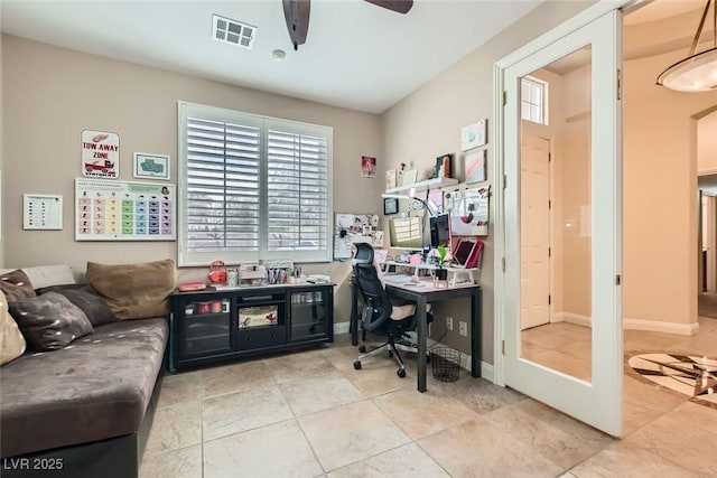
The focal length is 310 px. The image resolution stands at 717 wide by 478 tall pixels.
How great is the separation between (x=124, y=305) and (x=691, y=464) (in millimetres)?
3790

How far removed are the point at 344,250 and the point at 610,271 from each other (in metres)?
2.64

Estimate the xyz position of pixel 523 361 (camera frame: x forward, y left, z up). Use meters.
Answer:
(2.35, -1.23, -0.91)

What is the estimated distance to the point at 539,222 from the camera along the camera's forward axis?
255cm

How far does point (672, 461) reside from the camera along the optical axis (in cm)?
162

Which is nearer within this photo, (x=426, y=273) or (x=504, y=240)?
(x=504, y=240)

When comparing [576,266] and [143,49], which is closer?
[576,266]

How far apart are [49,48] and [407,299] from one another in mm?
3706

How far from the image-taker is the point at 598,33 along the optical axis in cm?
188

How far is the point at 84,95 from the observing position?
275cm

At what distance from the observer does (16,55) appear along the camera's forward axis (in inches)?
100

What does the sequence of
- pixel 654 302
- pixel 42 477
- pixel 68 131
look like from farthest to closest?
1. pixel 654 302
2. pixel 68 131
3. pixel 42 477

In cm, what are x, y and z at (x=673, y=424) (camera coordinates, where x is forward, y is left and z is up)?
(194, -194, -115)

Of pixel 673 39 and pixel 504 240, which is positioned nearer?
pixel 504 240

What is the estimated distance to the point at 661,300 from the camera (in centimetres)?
386

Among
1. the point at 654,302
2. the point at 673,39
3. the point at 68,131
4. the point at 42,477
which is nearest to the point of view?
the point at 42,477

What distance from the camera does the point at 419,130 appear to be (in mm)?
3459

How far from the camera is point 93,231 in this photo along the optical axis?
2758mm

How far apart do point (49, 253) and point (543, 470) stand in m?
3.82

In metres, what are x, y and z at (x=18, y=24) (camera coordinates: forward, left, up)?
(2.40, 2.59, 1.64)

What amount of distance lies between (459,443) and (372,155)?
3264mm

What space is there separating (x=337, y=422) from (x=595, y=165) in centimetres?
225

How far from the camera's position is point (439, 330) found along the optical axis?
3.17 metres
